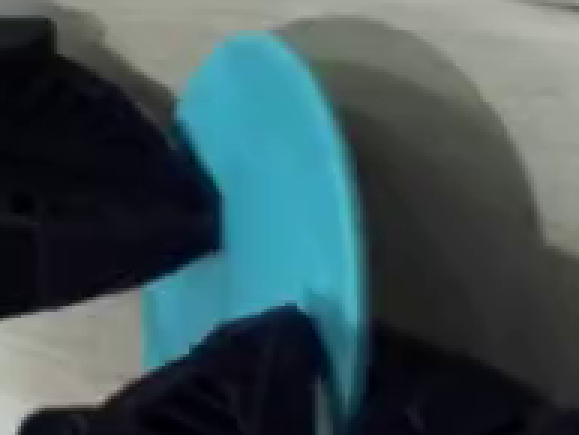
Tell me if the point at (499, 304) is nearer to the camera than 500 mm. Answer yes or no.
Yes.
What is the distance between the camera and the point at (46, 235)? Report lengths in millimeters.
Roughly 225 mm.
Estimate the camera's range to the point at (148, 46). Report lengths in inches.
Roughly 10.7 in.
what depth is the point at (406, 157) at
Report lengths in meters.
Roughly 0.232 m.
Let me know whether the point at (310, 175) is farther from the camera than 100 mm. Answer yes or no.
Yes.
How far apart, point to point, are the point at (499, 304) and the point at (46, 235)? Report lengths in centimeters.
Roughly 9.4 cm.
